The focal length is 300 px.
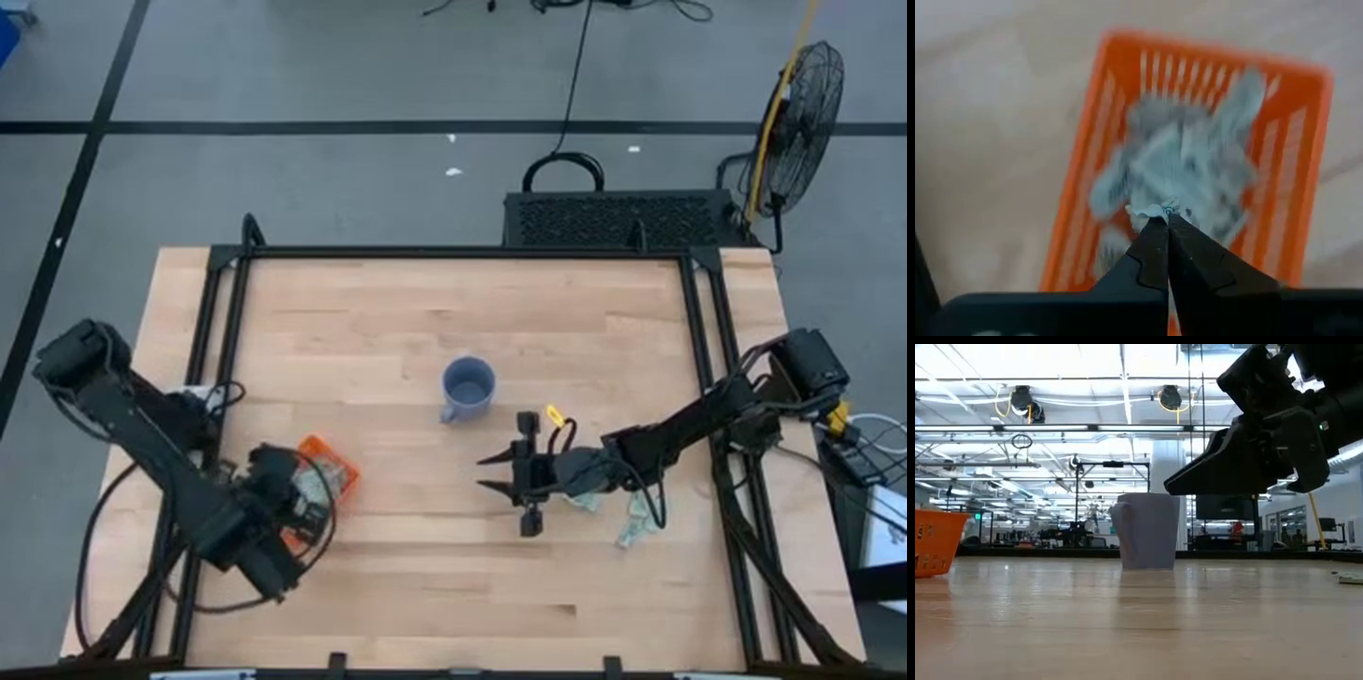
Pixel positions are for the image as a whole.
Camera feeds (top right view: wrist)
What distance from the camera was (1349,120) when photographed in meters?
0.197

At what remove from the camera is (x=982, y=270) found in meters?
0.200

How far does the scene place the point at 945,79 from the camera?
0.216 m

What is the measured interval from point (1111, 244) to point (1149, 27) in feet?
0.491

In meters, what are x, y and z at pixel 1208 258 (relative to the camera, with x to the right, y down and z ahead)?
(0.016, 0.021, 0.072)

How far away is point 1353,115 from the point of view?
197 mm

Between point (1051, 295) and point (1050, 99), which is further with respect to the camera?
point (1050, 99)

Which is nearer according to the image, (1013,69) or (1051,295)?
(1051,295)

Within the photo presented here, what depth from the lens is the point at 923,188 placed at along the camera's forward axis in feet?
0.682

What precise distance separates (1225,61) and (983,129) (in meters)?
0.165

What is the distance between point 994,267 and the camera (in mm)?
199

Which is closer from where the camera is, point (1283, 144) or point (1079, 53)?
point (1283, 144)

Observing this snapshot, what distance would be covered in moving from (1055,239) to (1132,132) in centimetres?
8.6

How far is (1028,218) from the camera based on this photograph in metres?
0.202

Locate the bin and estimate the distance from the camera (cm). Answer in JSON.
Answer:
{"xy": [1084, 191], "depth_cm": 15.7}

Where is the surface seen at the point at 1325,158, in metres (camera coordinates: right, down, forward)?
(0.120, -0.006, 0.195)

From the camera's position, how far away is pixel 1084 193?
0.517 ft

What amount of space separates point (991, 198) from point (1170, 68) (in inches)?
5.73
